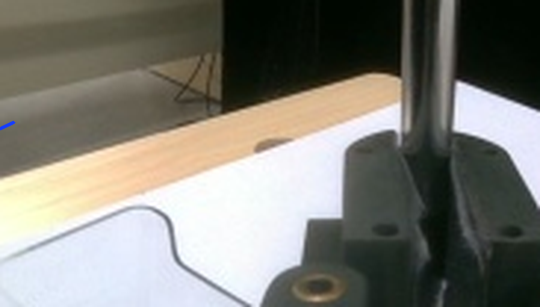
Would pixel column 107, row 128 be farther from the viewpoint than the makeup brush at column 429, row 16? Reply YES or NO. YES
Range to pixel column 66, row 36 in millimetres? Approx. 1658 millimetres
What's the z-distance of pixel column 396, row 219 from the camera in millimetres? Approx. 80 millimetres
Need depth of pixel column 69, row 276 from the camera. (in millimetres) Approx. 208 millimetres
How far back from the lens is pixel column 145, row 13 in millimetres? Approx. 1809 millimetres
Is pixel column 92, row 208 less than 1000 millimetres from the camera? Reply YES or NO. YES
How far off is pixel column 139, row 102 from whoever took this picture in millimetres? Approx. 2165 millimetres
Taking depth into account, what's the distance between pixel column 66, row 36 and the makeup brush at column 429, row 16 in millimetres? Approx. 1674 millimetres
